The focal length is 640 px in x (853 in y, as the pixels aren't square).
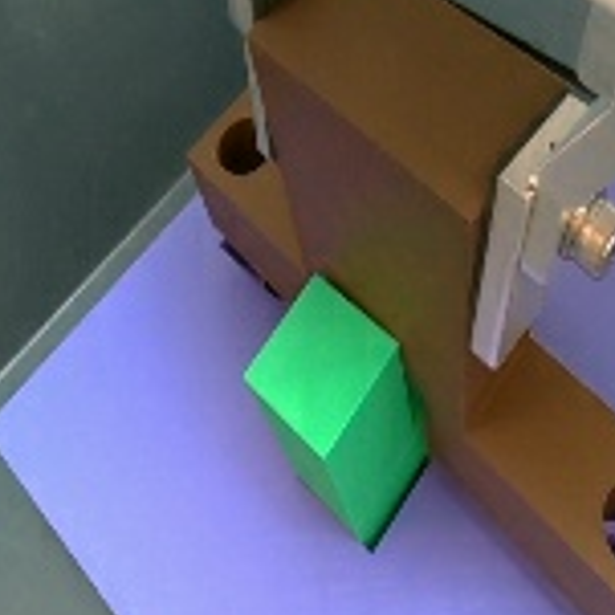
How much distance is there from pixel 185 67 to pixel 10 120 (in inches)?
3.55

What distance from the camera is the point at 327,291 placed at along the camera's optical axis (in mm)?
178

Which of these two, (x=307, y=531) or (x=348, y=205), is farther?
(x=307, y=531)

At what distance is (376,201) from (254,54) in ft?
0.122

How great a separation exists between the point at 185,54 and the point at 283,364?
212 millimetres

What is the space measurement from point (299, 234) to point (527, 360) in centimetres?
7.3

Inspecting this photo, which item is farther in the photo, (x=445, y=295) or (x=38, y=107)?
(x=38, y=107)

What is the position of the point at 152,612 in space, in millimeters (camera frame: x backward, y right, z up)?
(-199, -48, -72)

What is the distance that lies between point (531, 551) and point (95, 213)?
24.1 cm

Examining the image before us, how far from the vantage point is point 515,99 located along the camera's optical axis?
4.75 inches

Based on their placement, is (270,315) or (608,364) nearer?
(608,364)

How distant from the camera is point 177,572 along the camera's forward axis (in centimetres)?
20.4

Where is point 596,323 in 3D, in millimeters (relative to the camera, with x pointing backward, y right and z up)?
(-222, 105, -4)

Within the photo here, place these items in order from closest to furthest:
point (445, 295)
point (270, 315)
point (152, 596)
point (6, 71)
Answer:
point (445, 295) → point (152, 596) → point (270, 315) → point (6, 71)

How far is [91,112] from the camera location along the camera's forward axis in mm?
313

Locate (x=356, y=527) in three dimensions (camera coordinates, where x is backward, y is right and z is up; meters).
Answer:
(-0.190, 0.015, -0.050)

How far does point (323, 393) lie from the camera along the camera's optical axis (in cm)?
16.3

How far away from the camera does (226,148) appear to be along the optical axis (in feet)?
0.780

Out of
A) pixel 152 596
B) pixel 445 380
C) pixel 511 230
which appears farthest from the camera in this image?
pixel 152 596

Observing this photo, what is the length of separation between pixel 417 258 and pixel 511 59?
35 millimetres

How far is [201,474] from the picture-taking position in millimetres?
218

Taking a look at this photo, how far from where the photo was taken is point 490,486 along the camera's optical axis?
0.183 m

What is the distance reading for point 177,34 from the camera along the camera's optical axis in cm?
33.3
